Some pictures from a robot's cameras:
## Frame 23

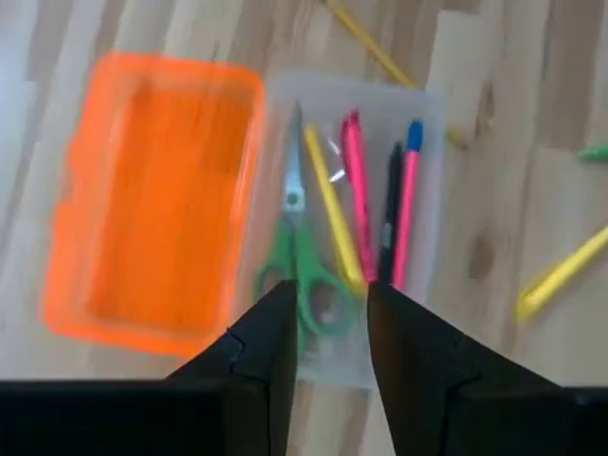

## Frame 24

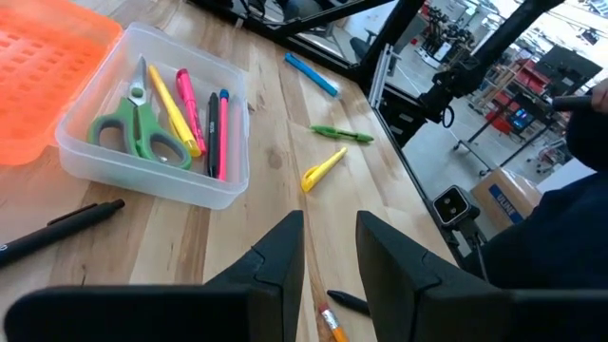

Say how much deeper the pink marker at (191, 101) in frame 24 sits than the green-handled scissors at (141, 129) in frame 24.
6.9 cm
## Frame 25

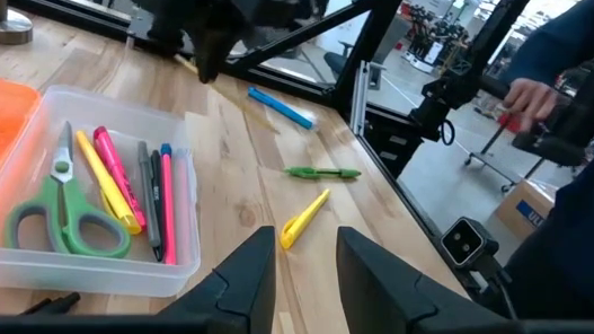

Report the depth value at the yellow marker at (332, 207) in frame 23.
31.4 cm
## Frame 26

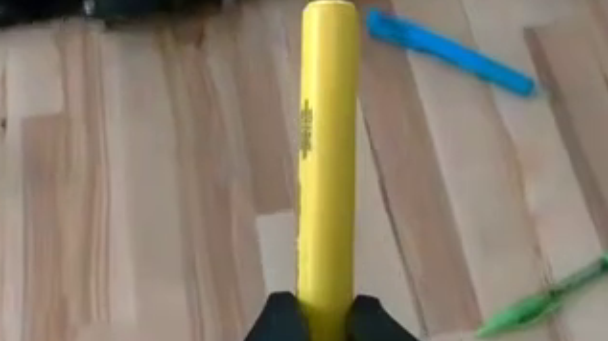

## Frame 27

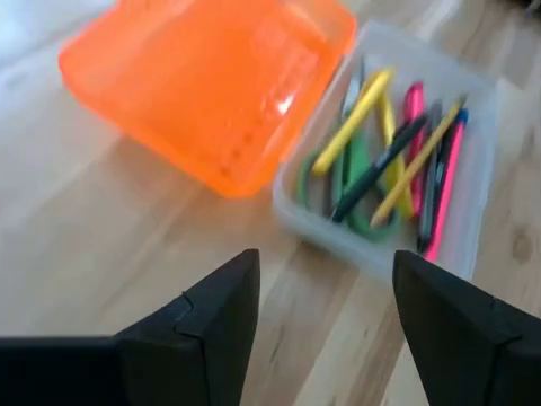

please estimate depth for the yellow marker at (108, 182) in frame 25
29.5 cm
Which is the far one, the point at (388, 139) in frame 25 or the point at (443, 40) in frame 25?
the point at (443, 40) in frame 25
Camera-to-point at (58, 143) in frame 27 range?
23.3 cm
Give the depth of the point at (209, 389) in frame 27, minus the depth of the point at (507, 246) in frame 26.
-34.8 cm
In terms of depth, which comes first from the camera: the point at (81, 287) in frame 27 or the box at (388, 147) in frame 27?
the point at (81, 287) in frame 27
